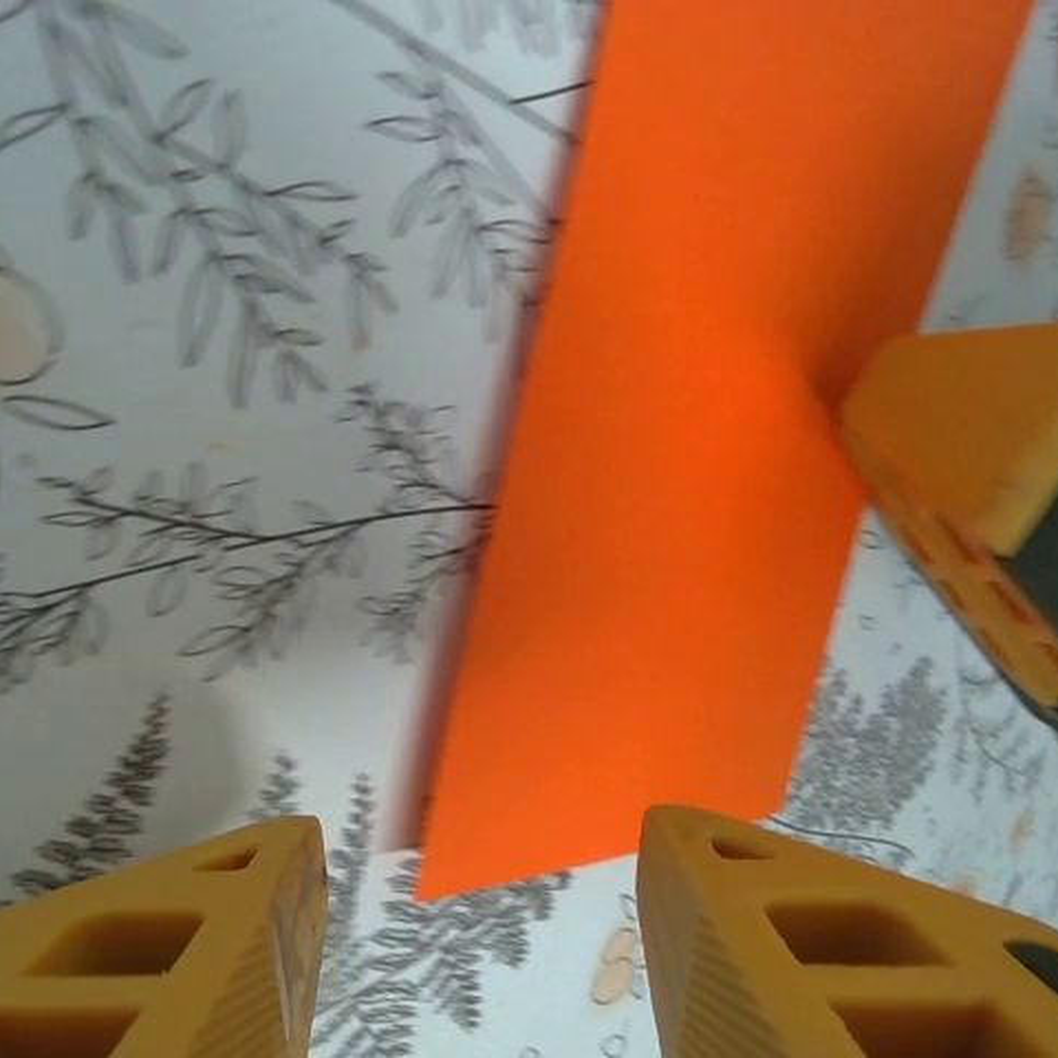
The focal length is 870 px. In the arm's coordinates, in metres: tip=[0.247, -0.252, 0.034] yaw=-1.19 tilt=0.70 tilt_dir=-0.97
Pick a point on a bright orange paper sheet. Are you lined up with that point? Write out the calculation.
Bright orange paper sheet: pixel (774, 166)
Spot straight below the gripper: (369, 765)
Error right in the picture ≈ 0.072 m
Error up in the picture ≈ 0.072 m
Picture right, in the arm's axes = (cos(yaw), sin(yaw)) = (cos(-1.19), sin(-1.19)) = (0.372, -0.928)
Picture up, in the arm's axes = (-sin(yaw), cos(yaw)) = (0.928, 0.372)
Move = error right × picture right + error up × picture up = 0.072 × (0.372, -0.928) + 0.072 × (0.928, 0.372) = (0.094, -0.040) m
Goal = tip + move = (0.247, -0.252) + (0.094, -0.040) = (0.341, -0.292) m
Length of the move = √(0.094² + (-0.040)²) = 0.102 m
Lined up (within 0.02 m)? 0.102 ≥ 0.02, so no
